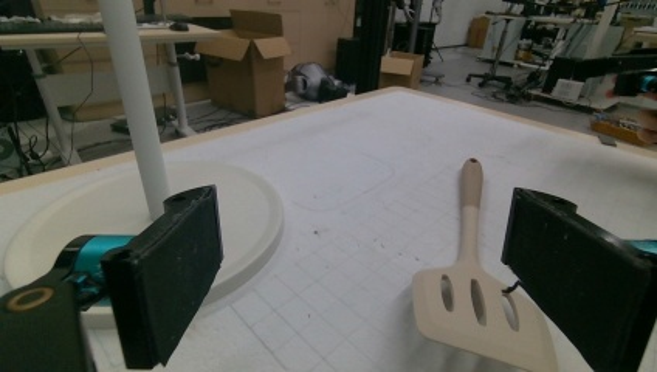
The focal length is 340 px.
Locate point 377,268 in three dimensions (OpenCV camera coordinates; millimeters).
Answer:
(38, 65, 266)

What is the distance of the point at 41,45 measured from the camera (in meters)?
1.134

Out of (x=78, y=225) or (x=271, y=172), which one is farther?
(x=271, y=172)

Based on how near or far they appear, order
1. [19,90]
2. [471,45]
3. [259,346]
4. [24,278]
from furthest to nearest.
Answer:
[471,45], [19,90], [24,278], [259,346]

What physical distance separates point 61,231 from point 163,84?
1.806m

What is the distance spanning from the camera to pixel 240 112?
241.9cm

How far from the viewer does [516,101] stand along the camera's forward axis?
3.072 metres

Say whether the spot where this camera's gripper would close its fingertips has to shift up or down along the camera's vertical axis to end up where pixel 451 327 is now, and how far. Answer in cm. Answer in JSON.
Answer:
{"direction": "down", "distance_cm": 6.9}

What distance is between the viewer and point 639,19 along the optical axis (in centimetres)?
291.4

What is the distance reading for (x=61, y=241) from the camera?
25.7 centimetres

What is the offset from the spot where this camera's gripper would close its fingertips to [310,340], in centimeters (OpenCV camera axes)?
(-2.1, 8.9, 9.5)

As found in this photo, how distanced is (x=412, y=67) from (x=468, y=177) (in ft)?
8.118

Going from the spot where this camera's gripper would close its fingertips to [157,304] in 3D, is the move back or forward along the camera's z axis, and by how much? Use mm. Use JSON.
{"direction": "back", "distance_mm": 50}

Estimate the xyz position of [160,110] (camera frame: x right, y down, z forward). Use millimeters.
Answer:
(-1130, -505, 2247)

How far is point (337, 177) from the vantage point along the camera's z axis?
1.283ft

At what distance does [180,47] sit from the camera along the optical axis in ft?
7.218

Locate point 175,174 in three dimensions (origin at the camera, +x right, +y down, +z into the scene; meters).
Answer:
(-0.161, -0.012, 0.353)

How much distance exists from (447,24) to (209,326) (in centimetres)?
557.0

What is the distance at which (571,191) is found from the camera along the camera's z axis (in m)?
0.392

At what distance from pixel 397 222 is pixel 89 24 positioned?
1.590 metres

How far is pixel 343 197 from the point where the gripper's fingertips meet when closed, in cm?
24.1

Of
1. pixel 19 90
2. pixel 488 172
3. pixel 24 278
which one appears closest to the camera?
pixel 24 278

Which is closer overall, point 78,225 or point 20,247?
point 20,247

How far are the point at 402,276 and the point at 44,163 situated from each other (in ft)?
6.583

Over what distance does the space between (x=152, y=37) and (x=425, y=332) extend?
1.535 meters

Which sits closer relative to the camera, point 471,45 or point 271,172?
point 271,172

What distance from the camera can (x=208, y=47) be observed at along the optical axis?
224.5 centimetres
